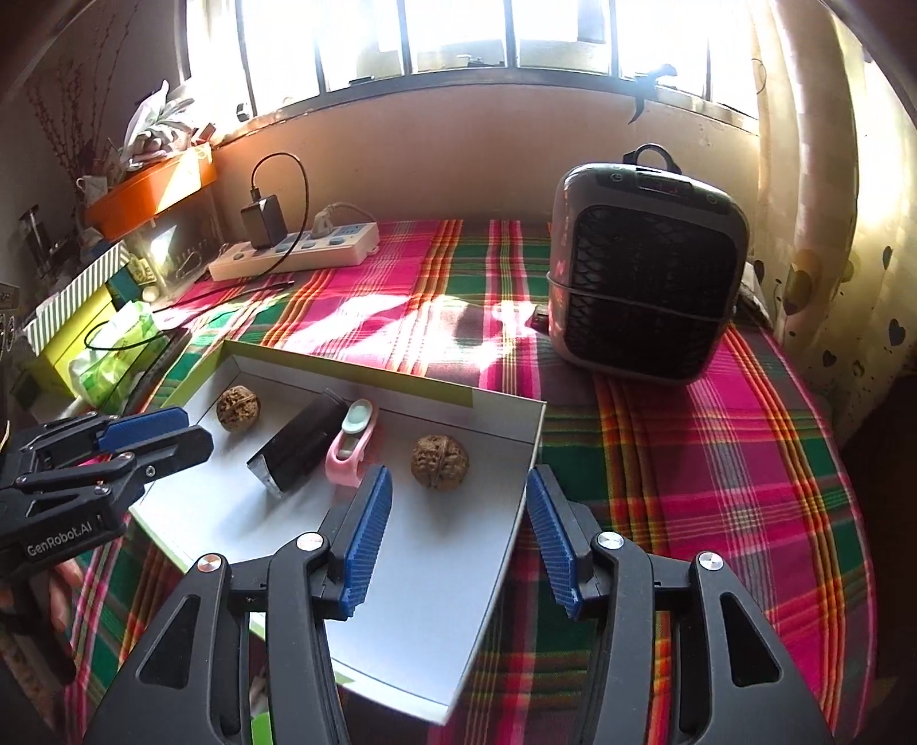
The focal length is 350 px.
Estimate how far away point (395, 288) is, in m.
0.328
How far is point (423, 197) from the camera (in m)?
0.459
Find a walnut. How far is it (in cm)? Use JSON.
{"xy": [441, 464], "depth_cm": 16.3}
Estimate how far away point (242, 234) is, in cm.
52.8
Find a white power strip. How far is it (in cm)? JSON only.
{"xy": [348, 244], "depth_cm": 36.0}
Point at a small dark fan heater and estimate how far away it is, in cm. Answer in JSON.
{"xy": [647, 247], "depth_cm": 15.2}
